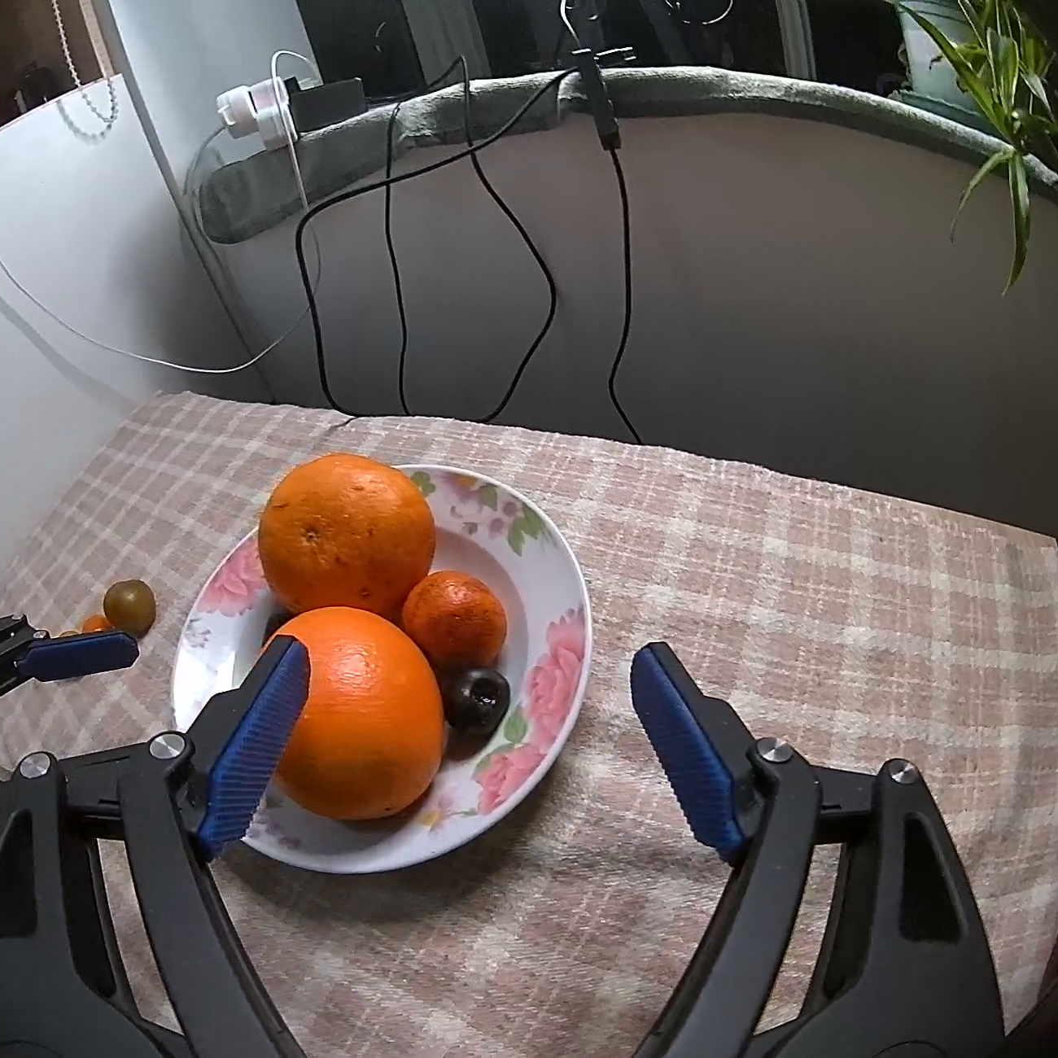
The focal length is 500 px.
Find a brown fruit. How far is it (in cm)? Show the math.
Location: (455, 618)
Opposite edges: (422, 580), (493, 663)
Apparent size = sqrt((493 - 422)^2 + (663 - 580)^2) = 109 px
Real size: about 3.9 cm
Distance = focal length * real size / apparent size = 500 * 3.9 / 109 = 17.9 cm
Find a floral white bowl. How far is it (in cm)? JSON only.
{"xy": [491, 534], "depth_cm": 21.2}
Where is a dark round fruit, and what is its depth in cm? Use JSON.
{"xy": [478, 696], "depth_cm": 16.1}
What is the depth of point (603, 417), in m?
0.42
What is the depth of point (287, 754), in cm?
12.5
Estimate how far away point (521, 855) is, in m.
0.14
